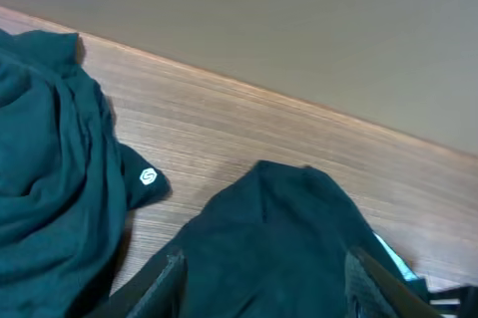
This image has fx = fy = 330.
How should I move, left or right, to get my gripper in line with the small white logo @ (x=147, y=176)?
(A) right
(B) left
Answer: B
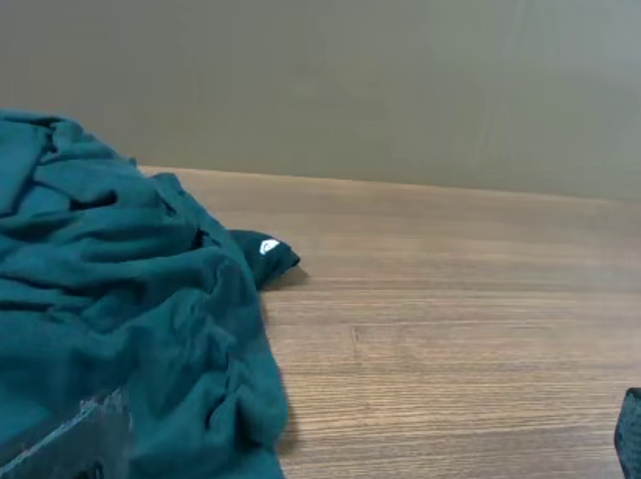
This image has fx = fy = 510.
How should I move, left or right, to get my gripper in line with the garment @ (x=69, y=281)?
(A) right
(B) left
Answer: B
